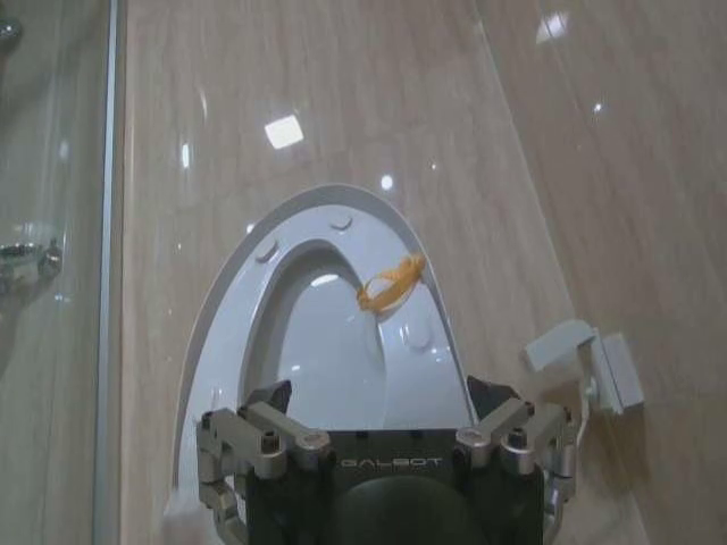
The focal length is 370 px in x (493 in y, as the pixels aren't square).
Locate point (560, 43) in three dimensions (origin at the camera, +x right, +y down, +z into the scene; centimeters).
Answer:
(37.1, -33.5, 70.0)

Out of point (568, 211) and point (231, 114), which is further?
point (231, 114)

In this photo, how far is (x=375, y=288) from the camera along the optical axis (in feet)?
1.614

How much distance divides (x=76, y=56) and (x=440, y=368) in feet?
4.584

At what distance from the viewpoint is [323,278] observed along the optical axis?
577 mm

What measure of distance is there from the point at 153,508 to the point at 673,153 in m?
1.088

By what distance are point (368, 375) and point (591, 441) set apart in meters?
0.553

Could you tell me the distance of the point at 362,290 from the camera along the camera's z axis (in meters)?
0.508

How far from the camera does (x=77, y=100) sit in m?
1.110

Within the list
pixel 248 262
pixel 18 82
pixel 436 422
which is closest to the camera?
pixel 436 422

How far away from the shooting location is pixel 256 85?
1.103 meters

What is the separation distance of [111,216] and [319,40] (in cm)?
70.4

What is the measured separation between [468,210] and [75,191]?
3.516 feet

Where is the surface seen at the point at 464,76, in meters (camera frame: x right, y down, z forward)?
(0.268, -0.415, 1.015)

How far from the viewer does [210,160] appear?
104.7cm

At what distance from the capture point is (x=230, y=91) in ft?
3.654

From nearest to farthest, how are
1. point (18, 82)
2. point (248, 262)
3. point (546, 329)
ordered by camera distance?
1. point (248, 262)
2. point (546, 329)
3. point (18, 82)

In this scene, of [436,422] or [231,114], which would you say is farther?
[231,114]

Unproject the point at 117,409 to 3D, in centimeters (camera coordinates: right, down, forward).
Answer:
(-62.0, 24.7, 90.4)

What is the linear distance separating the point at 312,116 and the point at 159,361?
64.0 centimetres

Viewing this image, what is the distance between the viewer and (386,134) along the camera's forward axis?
1029 millimetres

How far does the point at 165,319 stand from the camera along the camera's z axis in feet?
3.188

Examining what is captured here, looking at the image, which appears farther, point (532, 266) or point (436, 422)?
point (532, 266)
